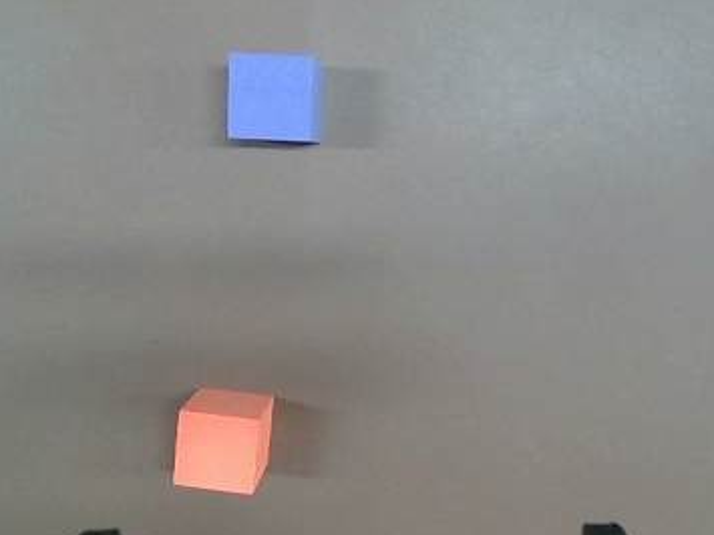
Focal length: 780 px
Set the gripper width for the purple block near (274, 95): how wide is it? Reply in plain English.
=> Side to side, the width of the purple block near (274, 95) is about 2.6 inches.
what's the real distance the orange block near (224, 439) to the purple block near (274, 95)
Reply in plain English.
=> Straight-line distance, the orange block near (224, 439) to the purple block near (274, 95): 10.1 inches.
